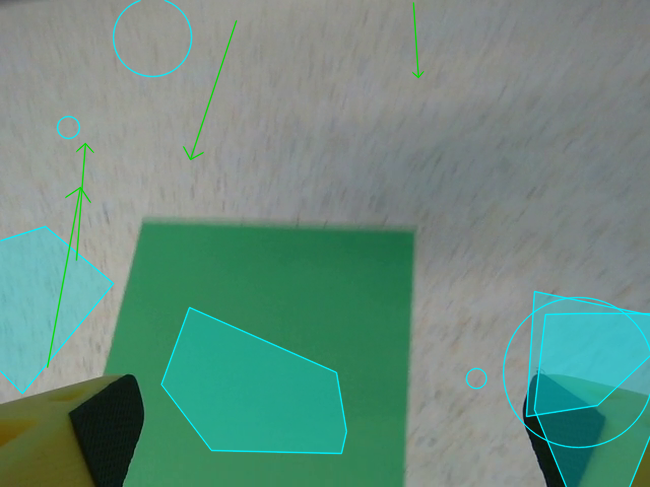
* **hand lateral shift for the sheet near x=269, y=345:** Left: 3.7 centimetres
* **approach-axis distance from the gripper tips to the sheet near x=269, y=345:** 12.5 centimetres
